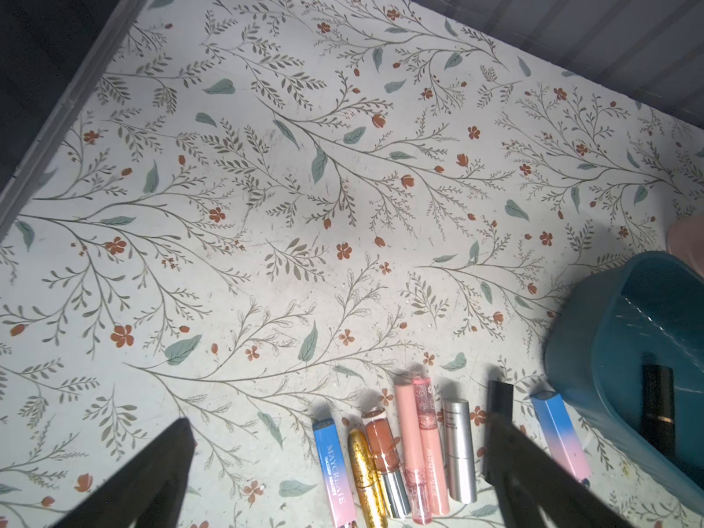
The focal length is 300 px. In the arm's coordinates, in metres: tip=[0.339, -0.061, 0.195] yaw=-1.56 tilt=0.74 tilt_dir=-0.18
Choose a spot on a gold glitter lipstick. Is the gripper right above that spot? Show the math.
Gold glitter lipstick: at (371, 497)
Spot straight below the gripper: (303, 376)
Offset right in the picture: about 0.056 m
Offset up in the picture: about -0.088 m
Picture right, in the arm's axes = (cos(yaw), sin(yaw)) = (cos(-1.56), sin(-1.56)) = (0.011, -1.000)
Picture up, in the arm's axes = (-sin(yaw), cos(yaw)) = (1.000, 0.011)
Move = offset right * picture right + offset up * picture up = 0.056 * (0.011, -1.000) + (-0.088) * (1.000, 0.011) = (-0.087, -0.057) m
New position = tip + move = (0.339, -0.061) + (-0.087, -0.057) = (0.252, -0.118) m
Distance to move = sqrt((-0.087)^2 + (-0.057)^2) = 0.104 m
Lined up (within 0.02 m)? 0.104 >= 0.02, so no
